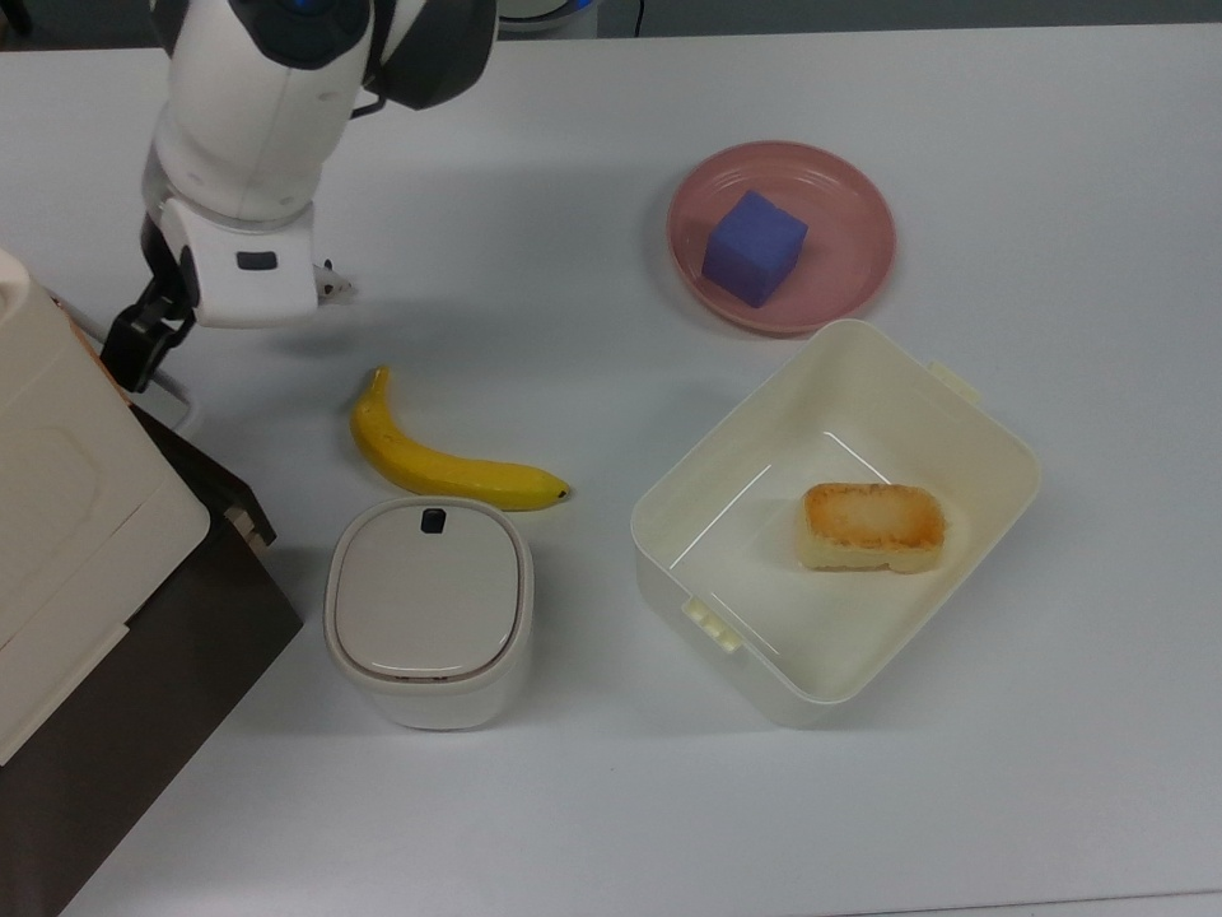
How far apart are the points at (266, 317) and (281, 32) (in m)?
0.166
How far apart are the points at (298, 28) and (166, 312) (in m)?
0.251
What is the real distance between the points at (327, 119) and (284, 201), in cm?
7.3
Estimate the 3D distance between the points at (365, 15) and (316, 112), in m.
0.051
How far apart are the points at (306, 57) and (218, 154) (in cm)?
7.8
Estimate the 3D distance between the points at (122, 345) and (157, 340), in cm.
2.6
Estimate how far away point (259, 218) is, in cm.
60.8
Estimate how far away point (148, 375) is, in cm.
74.7
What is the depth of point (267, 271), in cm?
62.2
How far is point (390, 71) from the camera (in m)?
0.628
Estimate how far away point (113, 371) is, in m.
0.711
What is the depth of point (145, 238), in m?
0.669
